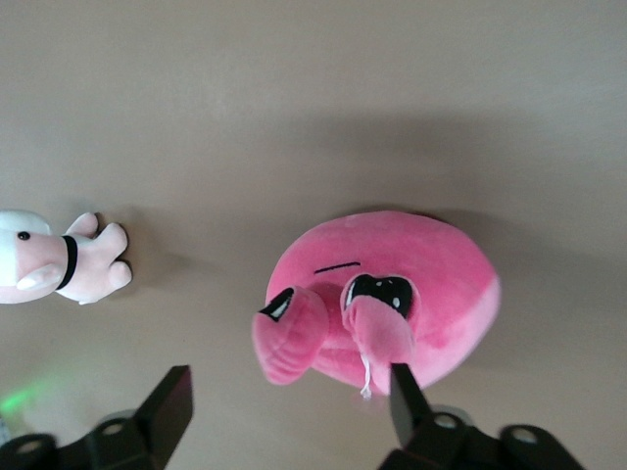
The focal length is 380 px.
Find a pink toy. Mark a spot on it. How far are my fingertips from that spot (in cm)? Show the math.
Where the fingertips would meet: at (290, 374), depth ≈ 16.4 cm
Pink toy: at (375, 289), depth ≈ 22.1 cm
Forward = object depth − fingertip depth = 22.1 − 16.4 = 5.7 cm
Right of the fingertips ≈ 4.6 cm
Down from the fingertips ≈ -2.9 cm
Distance = √(forward² + right² + down²) = √(5.7² + 4.6² + (-2.9)²) = 7.9 cm
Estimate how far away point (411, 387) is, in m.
0.129
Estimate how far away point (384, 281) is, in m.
0.228
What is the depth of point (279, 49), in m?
0.364
